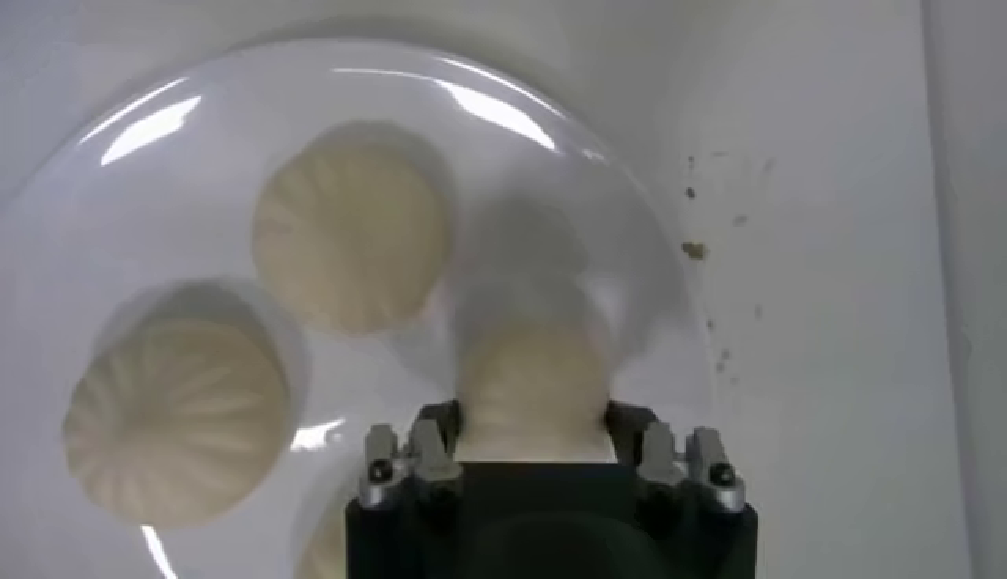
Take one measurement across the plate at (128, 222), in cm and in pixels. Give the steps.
Physical size ~ 18.5 cm
Edges: (214, 61), (359, 453)
Apparent size = sqrt((359 - 214)**2 + (453 - 61)**2) = 418 px
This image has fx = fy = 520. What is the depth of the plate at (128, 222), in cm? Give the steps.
Distance = focal length * physical size / apparent size = 520 * 18.5 / 418 = 23.0 cm
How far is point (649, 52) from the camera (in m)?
0.27
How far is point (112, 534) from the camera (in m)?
0.22
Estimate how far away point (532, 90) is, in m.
0.23
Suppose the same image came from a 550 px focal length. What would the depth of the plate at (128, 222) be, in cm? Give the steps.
Distance = focal length * physical size / apparent size = 550 * 18.5 / 418 = 24.3 cm
